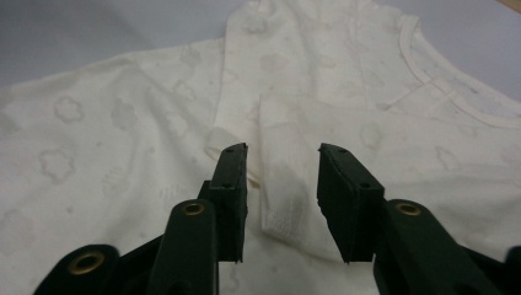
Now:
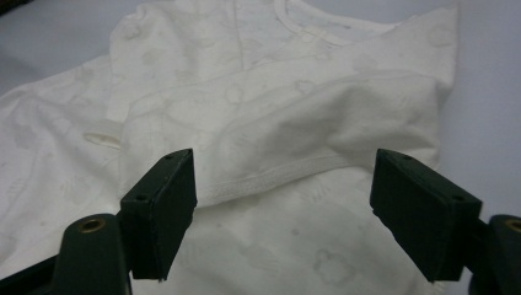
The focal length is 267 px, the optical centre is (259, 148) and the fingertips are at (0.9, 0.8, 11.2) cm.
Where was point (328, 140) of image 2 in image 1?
[469, 237]
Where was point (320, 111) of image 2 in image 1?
[483, 208]
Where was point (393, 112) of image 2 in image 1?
out of view
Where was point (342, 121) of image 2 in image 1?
[495, 224]
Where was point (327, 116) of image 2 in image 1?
[487, 216]
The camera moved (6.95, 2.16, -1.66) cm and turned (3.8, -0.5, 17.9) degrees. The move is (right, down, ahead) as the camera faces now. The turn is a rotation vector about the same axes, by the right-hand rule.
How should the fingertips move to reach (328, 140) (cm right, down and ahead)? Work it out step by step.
Match in image 1: (469, 237)
Lens distortion: small
With the camera's turn undone = (469, 237) rotated by (-3.8, 0.5, -17.9) degrees = (497, 186)
Disparity in x = 497 - 328 = 169 px
Pixels from centre = 497 - 259 = 238 px
Depth = (focal length × move right - pixels from centre × move ahead) / disparity = (267 × 6.95 - 238 × (-1.66)) / 169 = (1855.65 - (-395.08)) / 169 = 2250.73 / 169 = 13.3 cm
Right of the camera = (x - centre x) × depth / focal length = (328 - 259) × 13.3 / 267 = 3.4 cm
Down from the camera = (y - centre y) × depth / focal length = (140 - 148) × 13.3 / 267 = -0.4 cm
From the fingertips = (right, down, depth) - fingertips = (3.4, -0.4, 13.3) - (0.9, 0.8, 11.2) = (2.5, -1.2, 2.1) cm
Between the fingers? no
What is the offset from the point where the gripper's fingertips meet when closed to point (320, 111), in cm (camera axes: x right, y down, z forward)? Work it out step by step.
Match in image 1: (483, 208)
Lens distortion: small
With the camera's turn undone = (483, 208) rotated by (-3.8, 0.5, -17.9) degrees = (499, 153)
Disparity in x = 499 - 320 = 179 px
Pixels from centre = 499 - 259 = 240 px
Depth = (focal length × move right - pixels from centre × move ahead) / disparity = (267 × 6.95 - 240 × (-1.66)) / 179 = (1855.65 - (-398.4)) / 179 = 2254.05 / 179 = 12.6 cm
Right of the camera = (x - centre x) × depth / focal length = (320 - 259) × 12.6 / 267 = 2.9 cm
Down from the camera = (y - centre y) × depth / focal length = (111 - 148) × 12.6 / 267 = -1.7 cm
From the fingertips = (right, down, depth) - fingertips = (2.9, -1.7, 12.6) - (0.9, 0.8, 11.2) = (2.0, -2.5, 1.4) cm
Between the fingers? no
